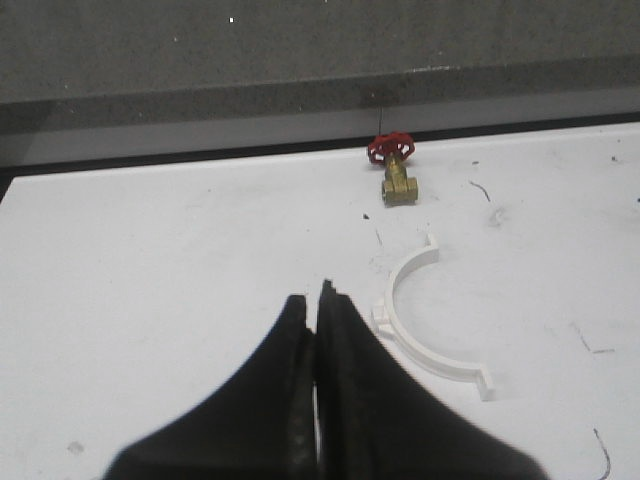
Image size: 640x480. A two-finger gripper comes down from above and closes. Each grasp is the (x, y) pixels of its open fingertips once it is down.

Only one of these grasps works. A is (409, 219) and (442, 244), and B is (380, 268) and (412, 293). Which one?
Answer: B

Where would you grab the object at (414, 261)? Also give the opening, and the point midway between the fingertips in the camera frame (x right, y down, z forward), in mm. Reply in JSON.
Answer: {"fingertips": [[380, 274], [413, 286]], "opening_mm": 30, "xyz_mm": [67, 55, 431]}

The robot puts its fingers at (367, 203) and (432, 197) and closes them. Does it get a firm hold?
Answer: Yes

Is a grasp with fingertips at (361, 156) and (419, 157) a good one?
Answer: Yes

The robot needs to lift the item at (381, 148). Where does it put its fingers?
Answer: [[365, 175], [423, 171]]

